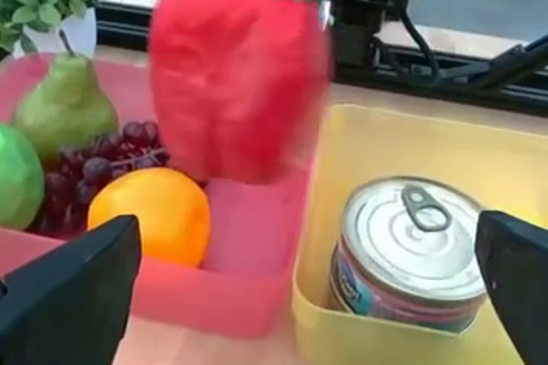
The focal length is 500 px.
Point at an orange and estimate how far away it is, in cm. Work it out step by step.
Location: (155, 194)
Opposite edges: (96, 196), (210, 225)
Size in pixels = sqrt((210 - 96)^2 + (225 - 196)^2) = 118 px
Actual size ≈ 7.1 cm
Depth = focal length * actual size / size in pixels = 500 * 7.1 / 118 = 30.1 cm
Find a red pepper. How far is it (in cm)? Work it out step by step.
Location: (242, 62)
Opposite edges: (151, 78), (327, 89)
Size in pixels = sqrt((327 - 151)^2 + (89 - 78)^2) = 176 px
Actual size ≈ 6.7 cm
Depth = focal length * actual size / size in pixels = 500 * 6.7 / 176 = 19.0 cm
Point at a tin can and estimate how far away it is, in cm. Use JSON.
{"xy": [406, 279], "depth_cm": 23.8}
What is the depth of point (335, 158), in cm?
39.1
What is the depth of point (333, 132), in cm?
38.2
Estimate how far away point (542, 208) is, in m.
0.391
